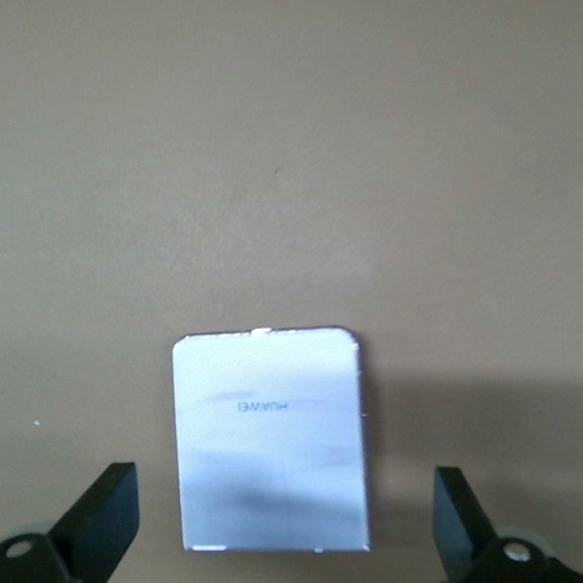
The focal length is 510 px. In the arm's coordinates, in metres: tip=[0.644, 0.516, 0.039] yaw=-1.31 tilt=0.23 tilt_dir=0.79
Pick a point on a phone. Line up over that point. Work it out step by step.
Phone: pixel (270, 437)
Where the gripper would land: (304, 457)
Offset right in the image ≈ -0.012 m
Offset up in the image ≈ 0.007 m
Image right, in the arm's axes = (cos(yaw), sin(yaw)) = (cos(-1.31), sin(-1.31)) = (0.258, -0.966)
Image up, in the arm's axes = (-sin(yaw), cos(yaw)) = (0.966, 0.258)
Move = offset right × image right + offset up × image up = -0.012 × (0.258, -0.966) + 0.007 × (0.966, 0.258) = (0.004, 0.013) m
Target = tip + move = (0.644, 0.516) + (0.004, 0.013) = (0.648, 0.529) m
Distance to move = √(0.004² + 0.013²) = 0.014 m
Lined up to begin with (within 0.02 m)? 0.014 < 0.02, so yes
